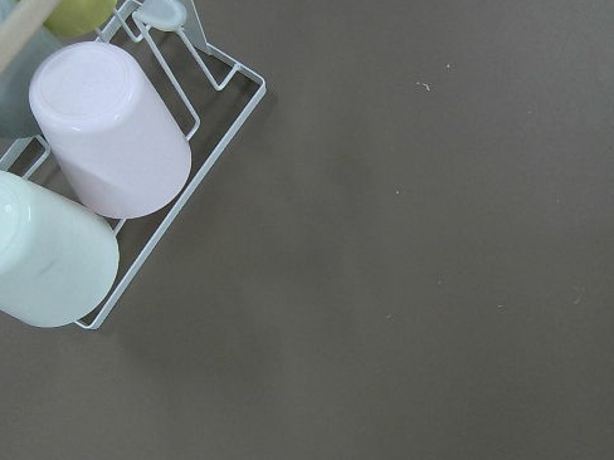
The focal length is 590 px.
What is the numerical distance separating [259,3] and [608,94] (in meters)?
0.29

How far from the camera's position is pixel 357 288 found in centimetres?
43.5

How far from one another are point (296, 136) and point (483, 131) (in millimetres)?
149

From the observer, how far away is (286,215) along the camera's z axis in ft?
1.47

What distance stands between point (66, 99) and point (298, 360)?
0.23m

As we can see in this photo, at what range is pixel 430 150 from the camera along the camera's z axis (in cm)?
45.8

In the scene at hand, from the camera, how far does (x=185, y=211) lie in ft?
1.47

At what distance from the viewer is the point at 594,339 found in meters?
0.43

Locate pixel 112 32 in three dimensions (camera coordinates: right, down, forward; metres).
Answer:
(-0.155, -0.158, 0.474)

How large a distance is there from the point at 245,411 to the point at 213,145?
202mm

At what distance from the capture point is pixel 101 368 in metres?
0.42

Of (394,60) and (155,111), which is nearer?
(155,111)

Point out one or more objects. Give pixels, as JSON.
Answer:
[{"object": "cup rack", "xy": [181, 194]}]

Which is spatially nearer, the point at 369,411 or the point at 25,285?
the point at 25,285

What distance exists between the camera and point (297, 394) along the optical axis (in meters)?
0.42

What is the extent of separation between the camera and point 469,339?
42.7cm

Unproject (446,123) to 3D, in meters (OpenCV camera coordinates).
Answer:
(0.110, -0.084, 0.463)
